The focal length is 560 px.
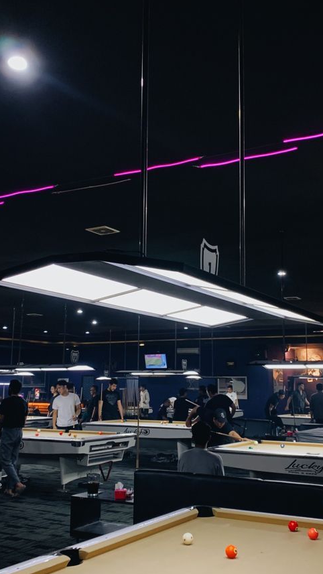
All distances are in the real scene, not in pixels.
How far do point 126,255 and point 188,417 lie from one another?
25.2 feet

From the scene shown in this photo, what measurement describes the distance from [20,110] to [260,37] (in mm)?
1612

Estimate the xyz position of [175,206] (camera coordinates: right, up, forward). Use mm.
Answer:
(130, 759, 5265)

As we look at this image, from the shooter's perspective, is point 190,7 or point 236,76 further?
point 236,76

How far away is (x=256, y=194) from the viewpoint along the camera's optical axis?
5006mm

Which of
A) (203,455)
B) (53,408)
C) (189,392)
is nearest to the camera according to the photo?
(203,455)

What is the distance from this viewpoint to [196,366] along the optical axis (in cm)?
1751

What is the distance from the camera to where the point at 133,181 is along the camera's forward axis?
4.70 m

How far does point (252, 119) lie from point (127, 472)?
745 centimetres

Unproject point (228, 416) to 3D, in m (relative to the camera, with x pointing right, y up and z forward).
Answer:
(0.99, -1.91, 8.24)

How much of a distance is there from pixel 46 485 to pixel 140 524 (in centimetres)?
625

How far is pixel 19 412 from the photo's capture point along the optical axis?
7.57 meters

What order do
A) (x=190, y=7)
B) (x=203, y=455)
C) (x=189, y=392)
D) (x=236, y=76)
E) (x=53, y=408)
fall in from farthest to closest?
1. (x=189, y=392)
2. (x=53, y=408)
3. (x=203, y=455)
4. (x=236, y=76)
5. (x=190, y=7)

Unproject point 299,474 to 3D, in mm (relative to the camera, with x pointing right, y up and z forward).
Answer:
(1456, -1983, 5900)

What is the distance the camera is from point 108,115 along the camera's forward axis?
12.0ft

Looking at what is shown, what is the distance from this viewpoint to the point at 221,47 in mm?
2941

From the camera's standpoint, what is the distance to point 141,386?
59.5 feet

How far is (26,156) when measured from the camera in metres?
4.30

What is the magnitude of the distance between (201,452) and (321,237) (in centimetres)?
304

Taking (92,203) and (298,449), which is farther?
(298,449)

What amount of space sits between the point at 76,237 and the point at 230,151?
2.73 meters

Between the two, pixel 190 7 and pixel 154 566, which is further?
pixel 190 7

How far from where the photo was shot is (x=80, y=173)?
4.61 m
